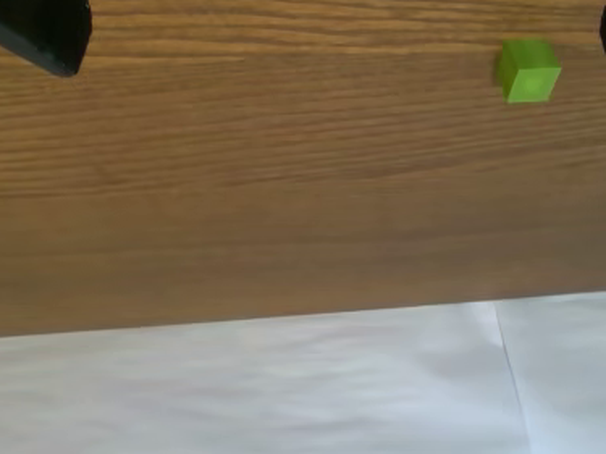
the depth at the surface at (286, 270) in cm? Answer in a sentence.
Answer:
From the viewpoint of this photo, the surface at (286, 270) is 54.0 cm away.
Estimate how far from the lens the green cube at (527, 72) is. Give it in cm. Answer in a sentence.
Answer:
The green cube at (527, 72) is at a depth of 29.2 cm.
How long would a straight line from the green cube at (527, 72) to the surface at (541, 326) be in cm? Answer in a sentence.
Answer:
The distance of the green cube at (527, 72) from the surface at (541, 326) is about 42.6 cm.
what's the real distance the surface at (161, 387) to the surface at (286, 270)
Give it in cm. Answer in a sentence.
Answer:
The direct distance between the surface at (161, 387) and the surface at (286, 270) works out to 20.3 cm.
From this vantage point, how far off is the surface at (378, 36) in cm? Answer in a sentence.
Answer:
The surface at (378, 36) is at a depth of 29.9 cm.
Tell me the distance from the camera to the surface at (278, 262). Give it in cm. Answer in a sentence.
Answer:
The scene depth at the surface at (278, 262) is 52.6 cm.
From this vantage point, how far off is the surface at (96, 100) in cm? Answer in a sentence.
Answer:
The distance between the lens and the surface at (96, 100) is 33.3 cm.
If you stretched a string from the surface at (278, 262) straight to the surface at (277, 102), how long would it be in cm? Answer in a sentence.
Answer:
A string stretched from the surface at (278, 262) to the surface at (277, 102) would measure 21.8 cm.
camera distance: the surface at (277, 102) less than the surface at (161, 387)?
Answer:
yes
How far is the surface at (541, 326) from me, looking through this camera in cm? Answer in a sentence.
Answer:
The depth of the surface at (541, 326) is 62.3 cm.
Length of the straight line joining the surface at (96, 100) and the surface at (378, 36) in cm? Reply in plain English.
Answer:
Straight-line distance, the surface at (96, 100) to the surface at (378, 36): 17.7 cm.
